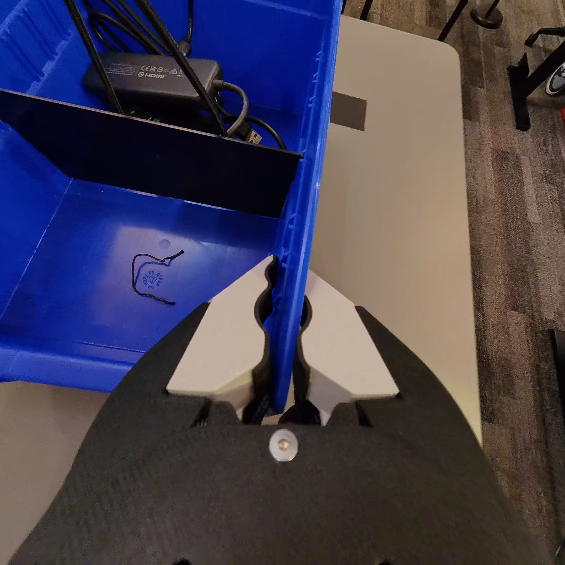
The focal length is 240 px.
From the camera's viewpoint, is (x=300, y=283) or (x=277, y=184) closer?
(x=300, y=283)

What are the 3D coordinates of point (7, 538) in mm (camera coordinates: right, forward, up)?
(-162, 139, -150)

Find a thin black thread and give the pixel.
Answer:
(133,275)

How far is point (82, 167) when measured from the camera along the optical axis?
0.187 meters

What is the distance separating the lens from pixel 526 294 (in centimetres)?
115.3

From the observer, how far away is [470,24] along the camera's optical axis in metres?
1.762

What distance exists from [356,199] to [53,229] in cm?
26.3

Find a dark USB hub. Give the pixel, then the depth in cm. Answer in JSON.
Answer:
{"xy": [153, 76], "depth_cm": 18.5}

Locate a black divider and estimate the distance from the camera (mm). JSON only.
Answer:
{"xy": [153, 153], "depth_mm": 160}

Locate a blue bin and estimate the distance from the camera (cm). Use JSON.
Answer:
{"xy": [318, 122], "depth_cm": 12.2}

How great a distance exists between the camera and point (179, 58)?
0.410ft

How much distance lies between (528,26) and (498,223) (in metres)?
1.926

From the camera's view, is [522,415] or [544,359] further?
[544,359]

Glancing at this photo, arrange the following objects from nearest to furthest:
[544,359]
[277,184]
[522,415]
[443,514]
[443,514] → [277,184] → [522,415] → [544,359]

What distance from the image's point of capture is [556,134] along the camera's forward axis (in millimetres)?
1511

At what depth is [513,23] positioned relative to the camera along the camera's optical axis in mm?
1835

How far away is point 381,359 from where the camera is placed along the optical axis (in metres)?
0.073

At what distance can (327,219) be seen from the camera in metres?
0.225

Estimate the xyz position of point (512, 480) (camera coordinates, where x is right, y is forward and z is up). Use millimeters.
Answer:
(884, 911, -759)

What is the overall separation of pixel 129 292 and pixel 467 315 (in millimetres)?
285

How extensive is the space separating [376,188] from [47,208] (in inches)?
11.37
